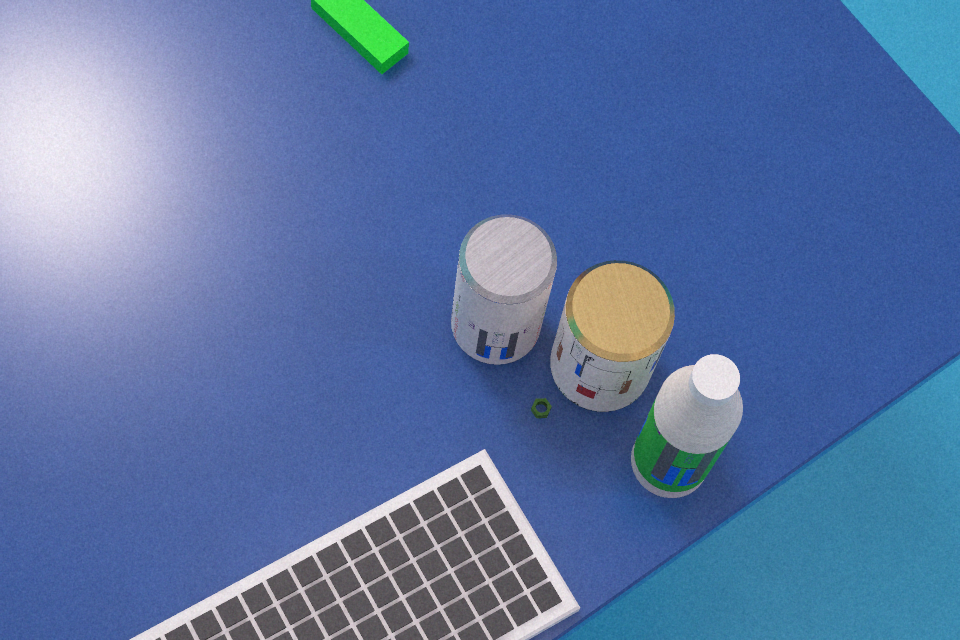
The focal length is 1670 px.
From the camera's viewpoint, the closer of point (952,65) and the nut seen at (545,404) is the nut seen at (545,404).
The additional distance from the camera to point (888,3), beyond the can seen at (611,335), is one hundred nine centimetres.
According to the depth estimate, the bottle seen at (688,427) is one hundred seven centimetres from the camera.
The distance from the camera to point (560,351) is one hundred seventeen centimetres.
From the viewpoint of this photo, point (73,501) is one hundred sixteen centimetres away.
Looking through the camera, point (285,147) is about one hundred twenty-seven centimetres away.
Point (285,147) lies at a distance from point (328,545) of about thirty-two centimetres.
